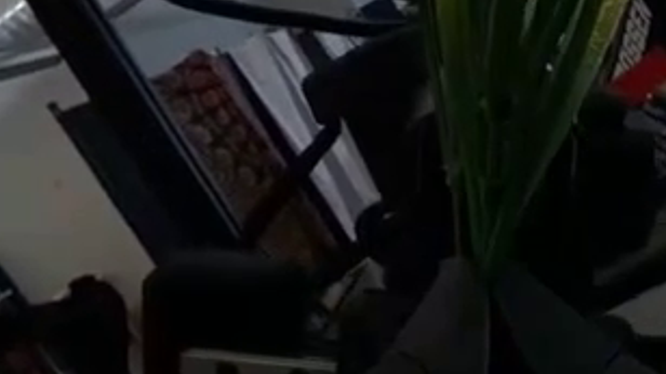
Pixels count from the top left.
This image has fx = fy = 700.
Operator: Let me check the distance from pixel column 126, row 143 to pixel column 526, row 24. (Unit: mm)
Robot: 482 millimeters
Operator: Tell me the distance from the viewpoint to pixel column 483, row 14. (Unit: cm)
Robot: 10.0 centimeters
